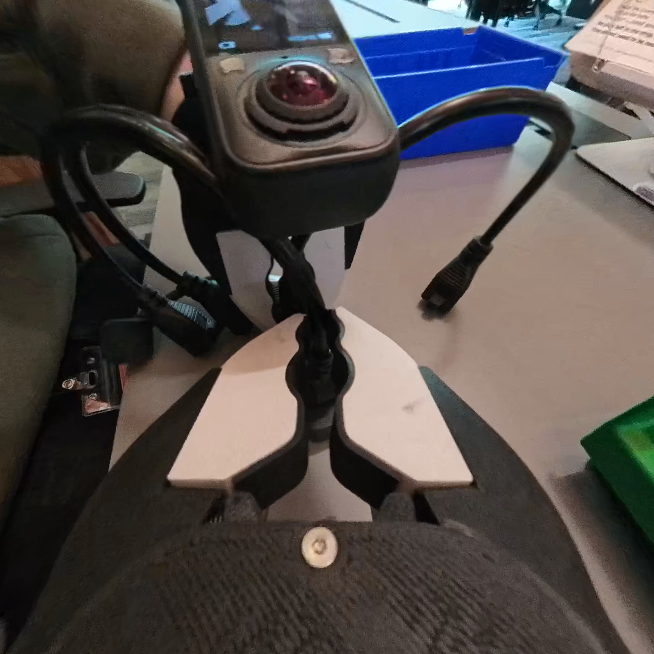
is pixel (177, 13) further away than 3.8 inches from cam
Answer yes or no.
yes
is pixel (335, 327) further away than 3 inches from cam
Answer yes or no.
yes
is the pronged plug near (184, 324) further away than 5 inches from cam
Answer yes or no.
yes
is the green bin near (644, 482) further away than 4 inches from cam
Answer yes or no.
yes
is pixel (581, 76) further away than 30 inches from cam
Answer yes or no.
no
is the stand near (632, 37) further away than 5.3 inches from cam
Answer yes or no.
yes
